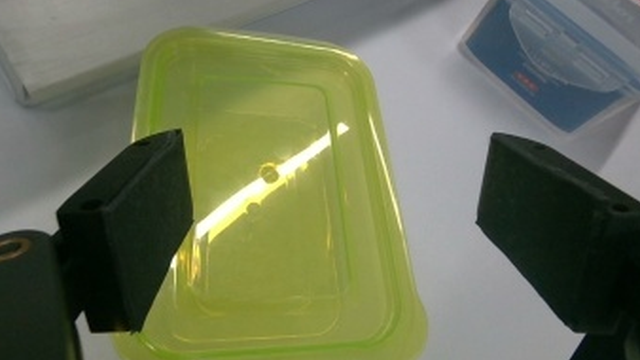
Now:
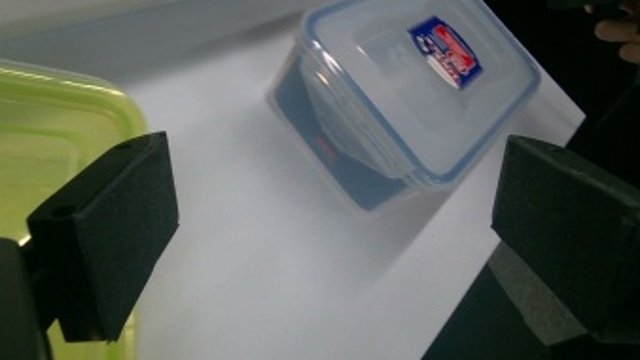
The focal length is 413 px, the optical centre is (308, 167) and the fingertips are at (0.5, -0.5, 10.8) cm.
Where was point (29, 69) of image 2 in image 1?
[281, 38]
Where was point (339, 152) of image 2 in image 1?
[542, 82]
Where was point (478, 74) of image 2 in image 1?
out of view
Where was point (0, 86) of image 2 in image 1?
[264, 51]
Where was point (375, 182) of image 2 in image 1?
[577, 106]
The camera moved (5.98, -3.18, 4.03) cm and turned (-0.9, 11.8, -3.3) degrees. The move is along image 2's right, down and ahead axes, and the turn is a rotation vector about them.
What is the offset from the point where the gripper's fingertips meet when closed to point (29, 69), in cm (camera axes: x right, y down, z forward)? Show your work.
In image 1: (281, 38)
Lens distortion: small
Without the rotation = (281, 38) rotated by (0.9, -11.8, 3.3) degrees = (201, 22)
Shift in x = 201 − 29 = 172 px
Pixels from centre = 201 − 308 = -107 px
Depth = (focal length × move right − pixels from centre × move ahead) ÷ shift = (413 × 5.98 − (-107) × 4.03) ÷ 172 = (2469.74 − (-431.21)) ÷ 172 = 2900.95 ÷ 172 = 16.9 cm
Right of the camera ≈ -11.6 cm
Down from the camera ≈ -4.1 cm
Offset = (right, down, depth) − fingertips = (-11.6, -4.1, 16.9) − (0.5, -0.5, 10.8) = (-12.1, -3.6, 6.1) cm
Between the fingers? no
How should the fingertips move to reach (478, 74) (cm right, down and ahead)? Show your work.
In image 1: out of view, so can't triangulate
Depth by eye ≈ 27.1 cm
Right of the camera = (x − centre x) × depth ÷ focal length = (478 − 308) × 27.1 ÷ 413 = 11.2 cm
Down from the camera = (y − centre y) × depth ÷ focal length = (74 − 167) × 27.1 ÷ 413 = -6.1 cm
Offset = (right, down, depth) − fingertips = (11.2, -6.1, 27.1) − (0.5, -0.5, 10.8) = (10.7, -5.6, 16.3) cm
Between the fingers? no
